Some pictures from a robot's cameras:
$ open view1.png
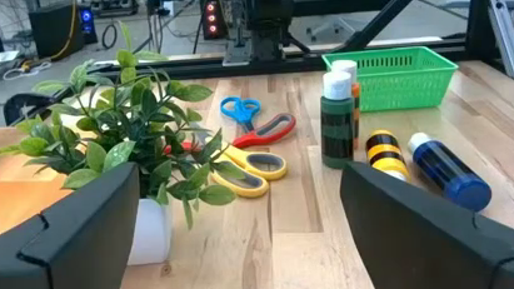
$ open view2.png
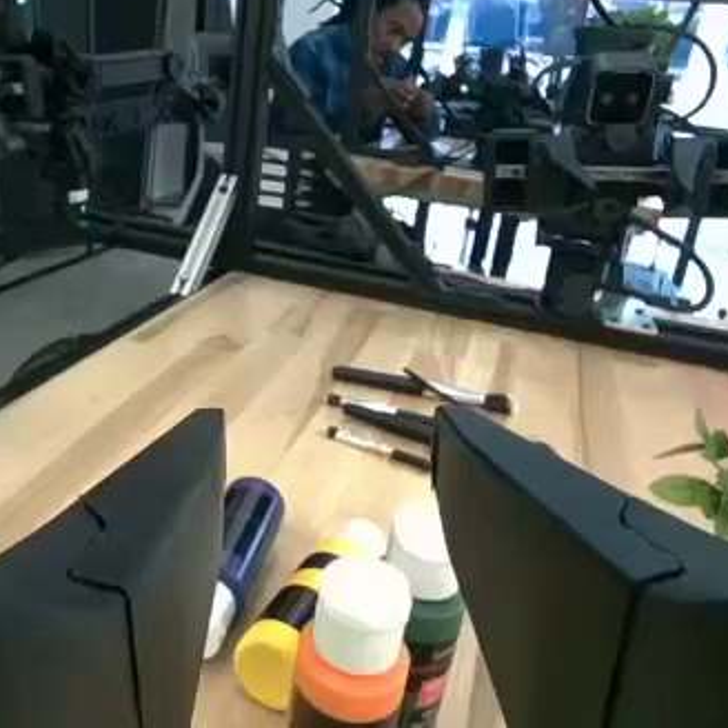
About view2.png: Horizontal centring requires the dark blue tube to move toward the right.
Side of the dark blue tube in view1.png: right.
